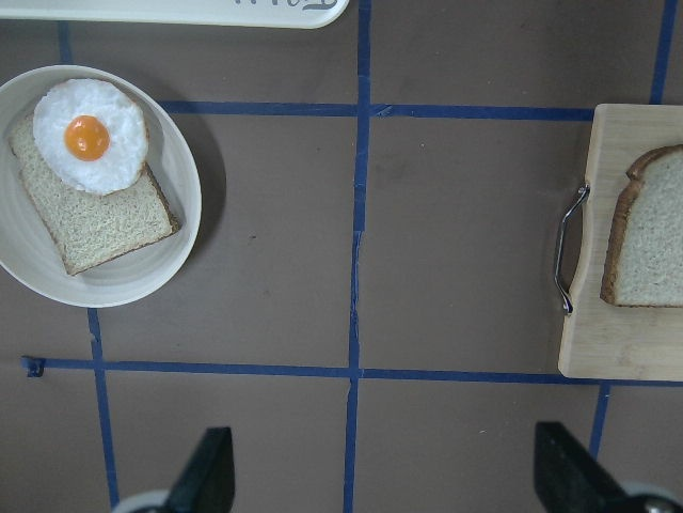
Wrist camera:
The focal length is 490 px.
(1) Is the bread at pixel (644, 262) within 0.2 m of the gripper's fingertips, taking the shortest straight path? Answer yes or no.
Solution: No.
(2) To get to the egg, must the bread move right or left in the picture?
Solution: Left.
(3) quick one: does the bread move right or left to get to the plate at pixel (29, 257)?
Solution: Left.
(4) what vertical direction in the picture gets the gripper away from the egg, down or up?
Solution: Down.
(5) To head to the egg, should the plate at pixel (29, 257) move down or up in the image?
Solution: Up.
